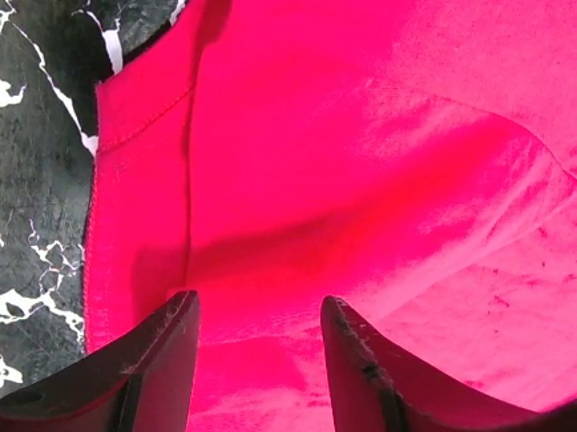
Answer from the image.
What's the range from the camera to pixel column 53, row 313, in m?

Estimated at 0.193 metres.

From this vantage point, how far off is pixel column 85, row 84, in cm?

I'd estimate 16.6 centimetres.

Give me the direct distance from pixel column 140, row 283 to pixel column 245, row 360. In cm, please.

Roughly 6.2 centimetres in a straight line.

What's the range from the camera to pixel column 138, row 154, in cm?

Its depth is about 17.9 centimetres.

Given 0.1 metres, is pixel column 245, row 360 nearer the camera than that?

no

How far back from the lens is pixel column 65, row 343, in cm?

Around 20.1 centimetres.

